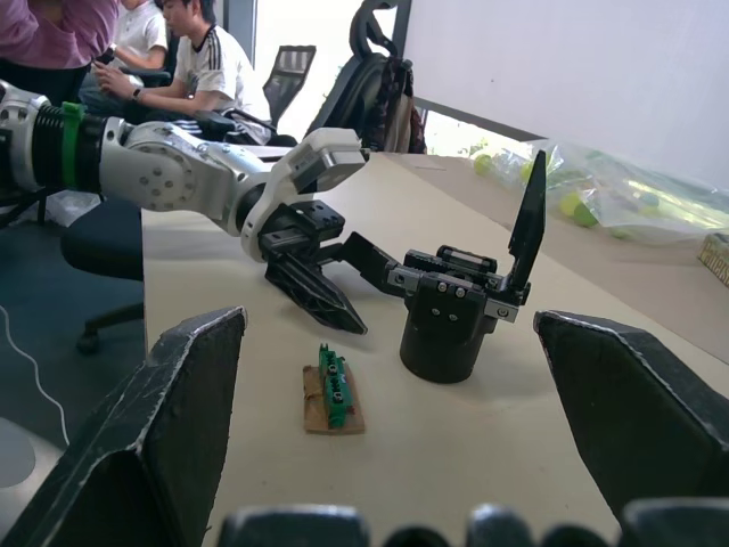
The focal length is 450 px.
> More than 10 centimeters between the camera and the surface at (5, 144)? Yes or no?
yes
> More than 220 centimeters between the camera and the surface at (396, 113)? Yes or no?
no
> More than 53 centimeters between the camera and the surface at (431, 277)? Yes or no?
no
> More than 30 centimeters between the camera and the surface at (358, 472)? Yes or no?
no
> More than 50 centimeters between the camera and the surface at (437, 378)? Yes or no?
no
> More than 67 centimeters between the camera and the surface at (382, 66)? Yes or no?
yes
